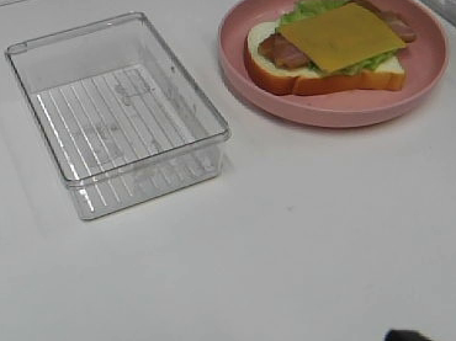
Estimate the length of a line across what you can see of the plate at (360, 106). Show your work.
Real span ≈ 20.2 cm
Edge pixels: (219, 53), (446, 53)
Span in pixels = 446 − 219 = 227 px
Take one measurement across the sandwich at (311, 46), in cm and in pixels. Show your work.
Real span ≈ 15.6 cm
Edge pixels: (245, 50), (413, 40)
Span in pixels = √((413 − 245)² + (50 − 40)²) = 168 px
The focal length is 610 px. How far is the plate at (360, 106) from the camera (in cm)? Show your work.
Depth = focal length × real span ÷ span in pixels = 610 × 20.2 ÷ 227 = 54.3 cm
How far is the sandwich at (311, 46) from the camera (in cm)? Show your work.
Depth = focal length × real span ÷ span in pixels = 610 × 15.6 ÷ 168 = 56.6 cm
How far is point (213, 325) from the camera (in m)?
0.405
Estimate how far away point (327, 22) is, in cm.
57.1
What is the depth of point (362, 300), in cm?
41.3
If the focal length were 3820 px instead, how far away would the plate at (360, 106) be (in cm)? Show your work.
Depth = focal length × real span ÷ span in pixels = 3820 × 20.2 ÷ 227 = 339.9 cm
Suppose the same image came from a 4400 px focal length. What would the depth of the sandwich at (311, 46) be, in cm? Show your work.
Depth = focal length × real span ÷ span in pixels = 4400 × 15.6 ÷ 168 = 408.6 cm
